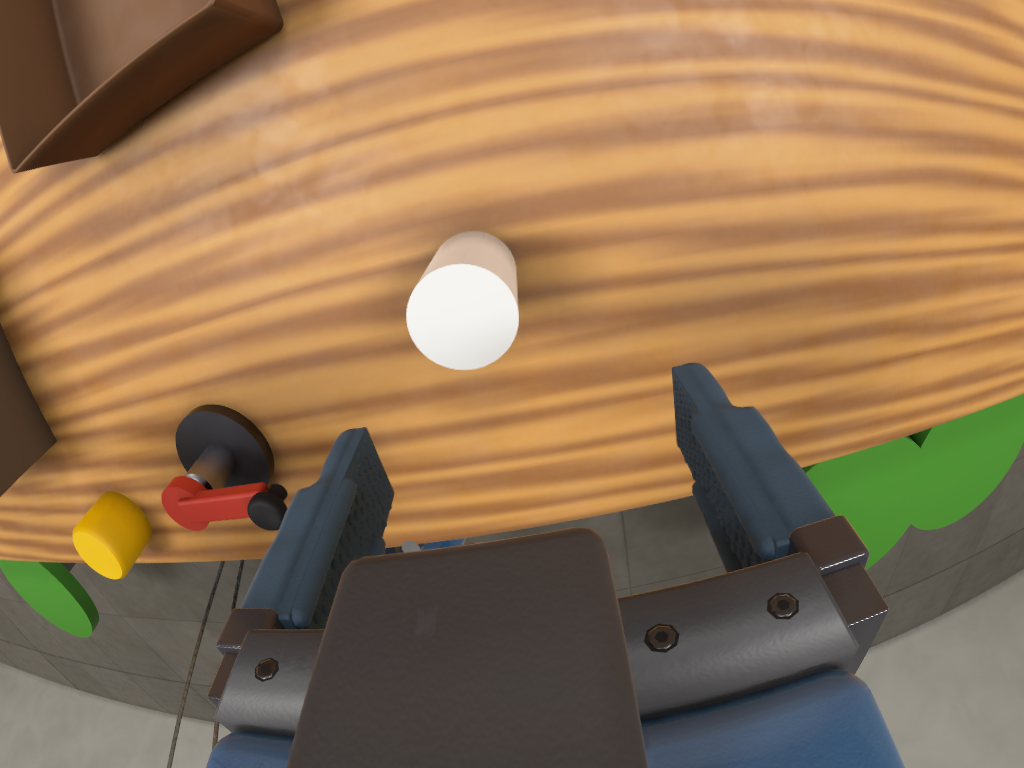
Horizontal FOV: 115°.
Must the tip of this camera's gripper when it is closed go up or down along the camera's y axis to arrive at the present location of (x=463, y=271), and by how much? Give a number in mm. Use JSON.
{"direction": "up", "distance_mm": 70}

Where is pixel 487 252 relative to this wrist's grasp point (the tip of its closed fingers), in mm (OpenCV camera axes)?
(-17, -87, 113)

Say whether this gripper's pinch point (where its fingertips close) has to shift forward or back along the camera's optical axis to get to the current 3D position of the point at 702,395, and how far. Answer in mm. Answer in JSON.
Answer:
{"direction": "back", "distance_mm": 29}

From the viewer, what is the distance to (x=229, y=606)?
5.544ft

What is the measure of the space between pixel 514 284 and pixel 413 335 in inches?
2.39

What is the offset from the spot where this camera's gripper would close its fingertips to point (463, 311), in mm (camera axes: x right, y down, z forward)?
(-28, -52, 91)

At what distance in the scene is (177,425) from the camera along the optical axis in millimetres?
385

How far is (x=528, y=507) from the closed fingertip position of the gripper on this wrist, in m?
0.279

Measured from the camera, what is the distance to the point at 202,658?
1923mm

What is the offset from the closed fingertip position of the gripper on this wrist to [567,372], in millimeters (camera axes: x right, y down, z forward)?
(36, -24, 206)

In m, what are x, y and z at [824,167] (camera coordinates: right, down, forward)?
(0.221, -0.153, 0.290)

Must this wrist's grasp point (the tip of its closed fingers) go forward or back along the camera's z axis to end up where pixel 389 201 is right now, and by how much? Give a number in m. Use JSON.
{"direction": "forward", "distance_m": 0.149}

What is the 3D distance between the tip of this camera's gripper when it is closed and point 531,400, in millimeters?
217

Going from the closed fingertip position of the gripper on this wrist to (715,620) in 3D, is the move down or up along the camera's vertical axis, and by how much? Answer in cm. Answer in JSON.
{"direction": "down", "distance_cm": 1.6}

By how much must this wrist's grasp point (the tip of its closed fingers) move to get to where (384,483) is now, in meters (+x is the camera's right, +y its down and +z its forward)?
(-0.045, 0.016, 0.001)

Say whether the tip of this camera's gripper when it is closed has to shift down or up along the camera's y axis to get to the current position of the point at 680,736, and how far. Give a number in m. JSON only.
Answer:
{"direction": "down", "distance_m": 0.025}

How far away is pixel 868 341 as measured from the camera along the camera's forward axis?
1.153ft

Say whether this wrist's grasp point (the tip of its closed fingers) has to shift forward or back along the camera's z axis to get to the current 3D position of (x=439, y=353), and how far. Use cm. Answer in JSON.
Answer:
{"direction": "forward", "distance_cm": 10.1}

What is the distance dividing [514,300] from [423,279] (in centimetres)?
4.5

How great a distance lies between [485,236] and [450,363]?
9.4 cm
